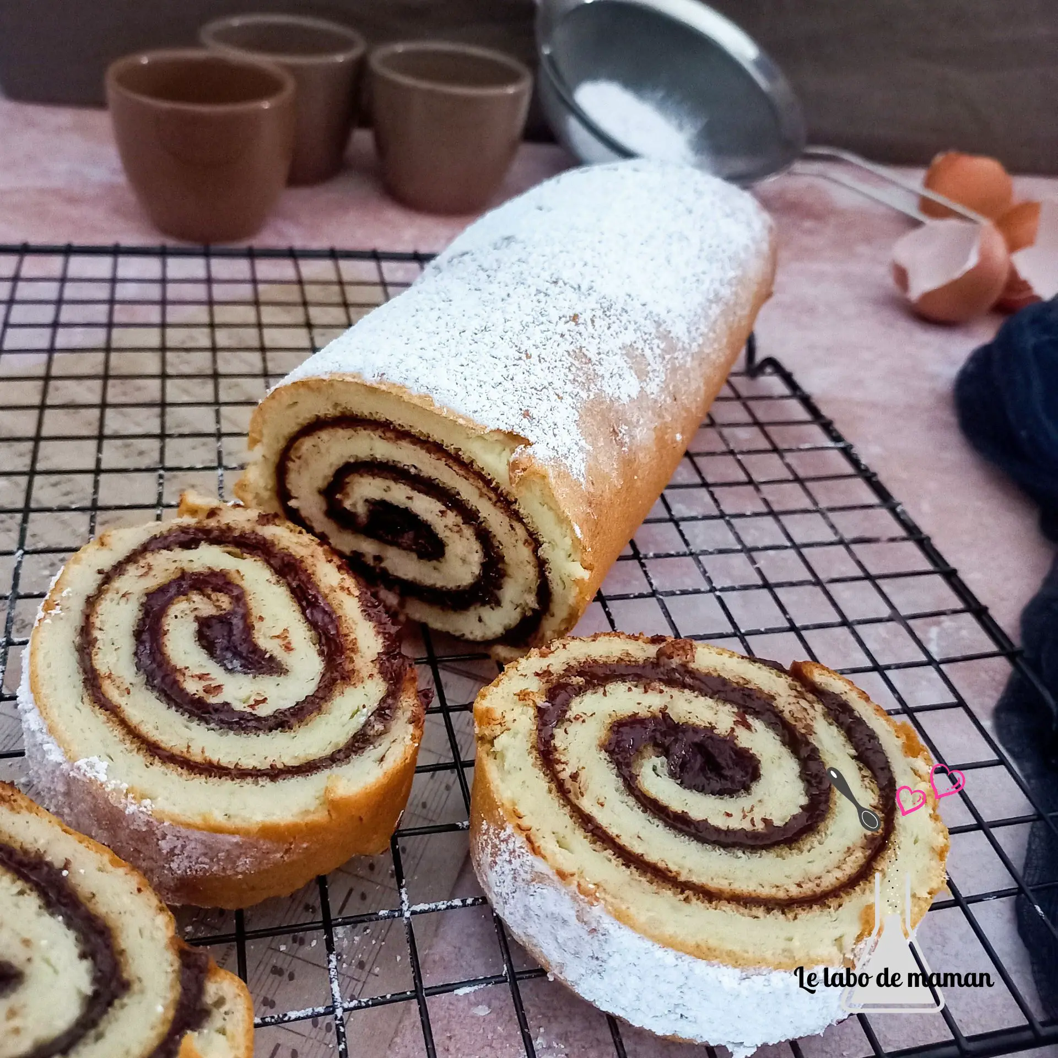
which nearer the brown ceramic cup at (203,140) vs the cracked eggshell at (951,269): the brown ceramic cup
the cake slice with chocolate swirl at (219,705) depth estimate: 34.0 cm
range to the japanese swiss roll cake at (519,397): 36.7 cm
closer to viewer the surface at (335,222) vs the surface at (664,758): the surface at (664,758)
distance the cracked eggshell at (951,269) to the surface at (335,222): 23.7 cm
